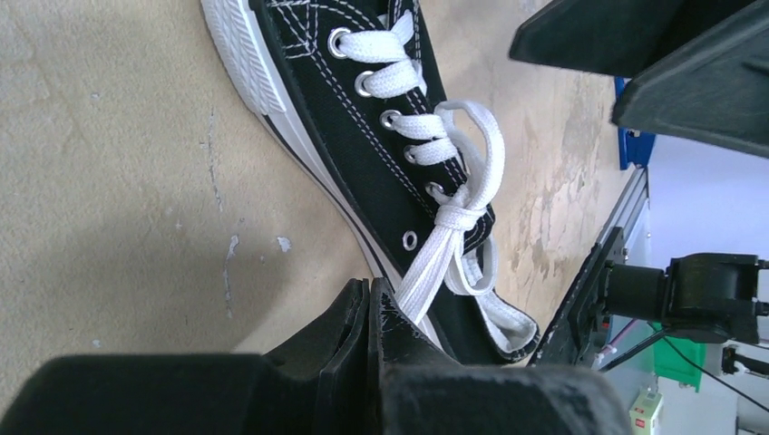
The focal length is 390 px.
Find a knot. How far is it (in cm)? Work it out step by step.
Location: (455, 217)
Edges: (436, 214), (476, 221)
Apparent size = sqrt((476 - 436)^2 + (221 - 214)^2) = 41 px
True size ≈ 1.5 cm
Depth = focal length * true size / apparent size = 390 * 1.5 / 41 = 14.3 cm
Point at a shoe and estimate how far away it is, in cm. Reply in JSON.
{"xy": [329, 59], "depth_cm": 12.6}
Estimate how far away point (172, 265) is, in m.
0.128
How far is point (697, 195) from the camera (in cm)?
62.7
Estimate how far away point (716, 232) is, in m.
0.635
